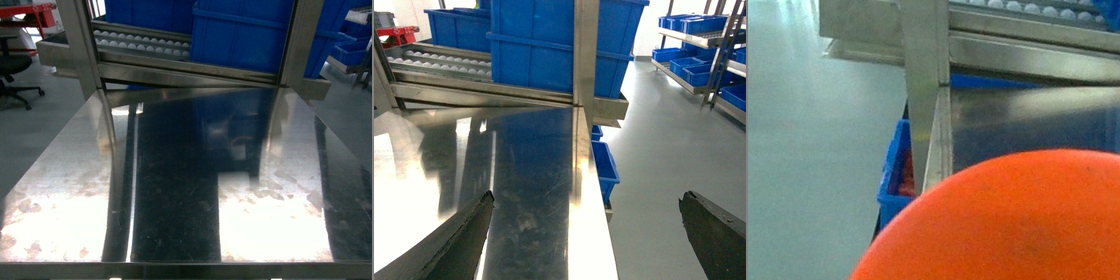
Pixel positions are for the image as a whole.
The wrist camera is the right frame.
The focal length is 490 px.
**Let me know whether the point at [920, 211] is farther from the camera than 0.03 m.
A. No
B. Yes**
B.

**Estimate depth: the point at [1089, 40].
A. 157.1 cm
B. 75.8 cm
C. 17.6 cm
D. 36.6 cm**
B.

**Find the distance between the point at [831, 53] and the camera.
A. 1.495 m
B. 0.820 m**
B.

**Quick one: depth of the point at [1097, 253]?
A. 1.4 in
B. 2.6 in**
B.

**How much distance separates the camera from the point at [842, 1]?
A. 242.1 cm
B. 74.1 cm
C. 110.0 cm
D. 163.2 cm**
B.

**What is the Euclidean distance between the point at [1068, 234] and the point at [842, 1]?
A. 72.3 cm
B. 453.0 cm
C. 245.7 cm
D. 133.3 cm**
A.

